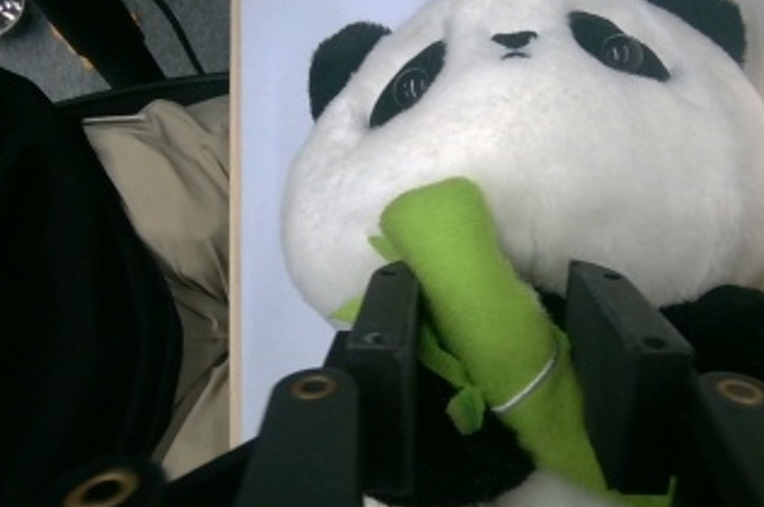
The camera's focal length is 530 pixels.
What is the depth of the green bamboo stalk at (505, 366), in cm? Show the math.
Real span ~ 6.2 cm
Edge pixels: (397, 198), (581, 485)
Span in pixels = sqrt((581 - 397)**2 + (485 - 198)**2) = 341 px
Distance = focal length * real span / span in pixels = 530 * 6.2 / 341 = 9.6 cm
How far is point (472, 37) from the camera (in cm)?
13.2
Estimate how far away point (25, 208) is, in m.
0.279
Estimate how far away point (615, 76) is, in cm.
13.6
